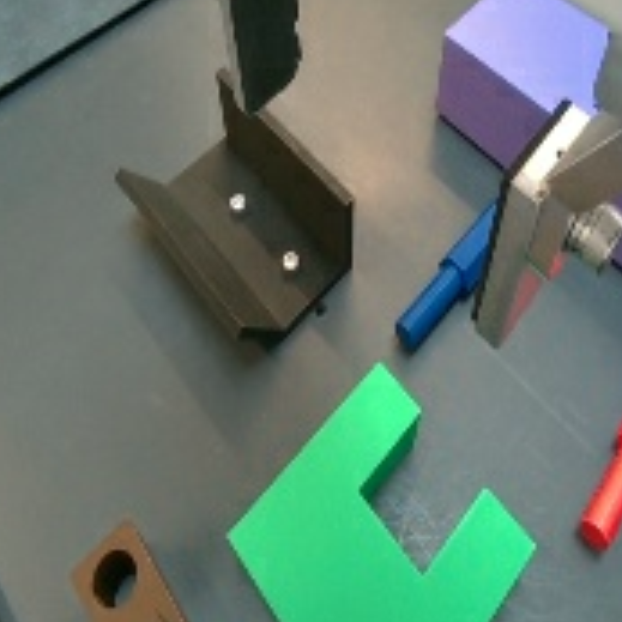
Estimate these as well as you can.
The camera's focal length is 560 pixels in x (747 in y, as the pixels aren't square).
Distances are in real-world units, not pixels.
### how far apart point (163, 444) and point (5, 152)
The distance of point (163, 444) from point (5, 152) is about 8.6 inches.

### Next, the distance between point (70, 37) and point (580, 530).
distance from point (70, 37) to point (580, 530) is roughly 17.3 inches

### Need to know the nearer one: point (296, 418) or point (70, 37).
Looking at point (296, 418) and point (70, 37), what sits nearer the lens is point (296, 418).

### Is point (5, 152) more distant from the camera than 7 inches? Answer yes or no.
Yes.

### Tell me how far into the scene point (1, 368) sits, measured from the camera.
Measured from the camera, point (1, 368) is 13.1 inches away.

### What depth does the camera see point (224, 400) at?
From the viewpoint of this photo, point (224, 400) is 12.5 inches away.

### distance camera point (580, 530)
The image puts point (580, 530) at a depth of 11.0 inches.

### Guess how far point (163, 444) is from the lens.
Measured from the camera, point (163, 444) is 12.2 inches away.

